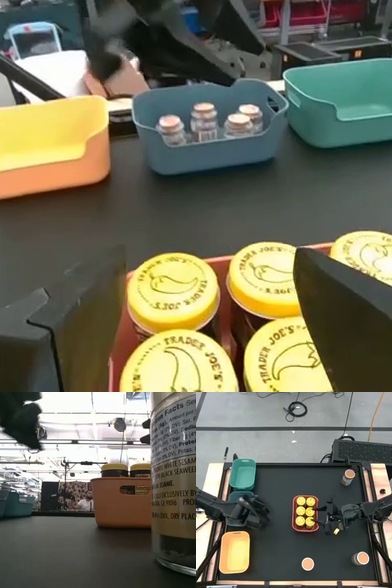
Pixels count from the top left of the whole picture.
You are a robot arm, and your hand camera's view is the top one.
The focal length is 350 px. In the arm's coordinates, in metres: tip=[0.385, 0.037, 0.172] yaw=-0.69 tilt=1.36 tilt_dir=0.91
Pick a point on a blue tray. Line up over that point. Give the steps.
Blue tray: pixel (206, 147)
Where the gripper would land: (227, 375)
Offset right in the image ≈ 0.005 m, after correcting for the viewing angle (in raw pixels, the point is left of the landing spot)
Offset up in the image ≈ 0.337 m
Image right, in the arm's axes = (cos(yaw), sin(yaw)) = (cos(-0.69), sin(-0.69)) = (0.771, -0.637)
Image up, in the arm's axes = (-sin(yaw), cos(yaw)) = (0.637, 0.771)
Move = offset right * image right + offset up * image up = 0.005 * (0.771, -0.637) + 0.337 * (0.637, 0.771) = (0.219, 0.257) m
Target = tip + move = (0.385, 0.037) + (0.219, 0.257) = (0.604, 0.294) m
Distance to move = sqrt(0.219^2 + 0.257^2) = 0.338 m
Already lined up (within 0.02 m)? 0.338 >= 0.02, so no
